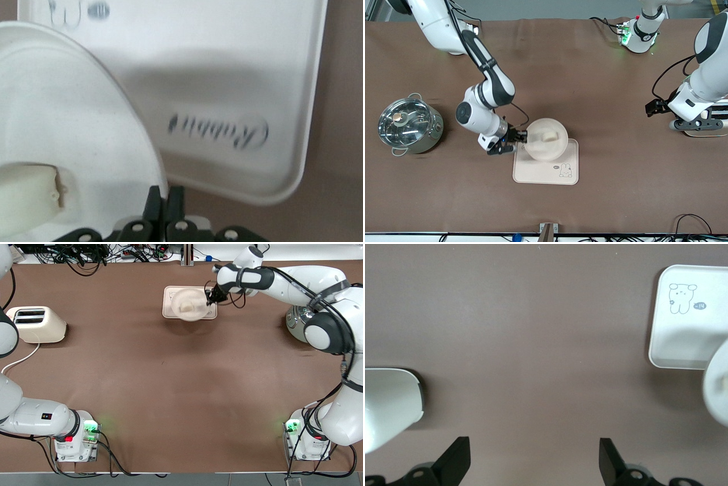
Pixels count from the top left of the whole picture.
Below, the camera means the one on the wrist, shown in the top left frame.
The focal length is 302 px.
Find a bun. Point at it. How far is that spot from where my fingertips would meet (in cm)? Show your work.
Where the fingertips would meet: at (167, 202), depth: about 16.4 cm
Bun: at (11, 198), depth: about 18.4 cm
Forward = object depth - fingertip depth = 18.4 - 16.4 = 2.0 cm
Right of the fingertips: about -9.8 cm
Down from the fingertips: about 0.6 cm
Total distance = sqrt(forward^2 + right^2 + down^2) = sqrt(2.0^2 + (-9.8)^2 + 0.6^2) = 10.0 cm
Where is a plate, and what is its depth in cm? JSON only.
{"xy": [36, 99], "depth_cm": 19.8}
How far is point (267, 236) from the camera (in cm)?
23.4
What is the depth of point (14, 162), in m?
0.215
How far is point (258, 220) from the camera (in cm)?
23.7
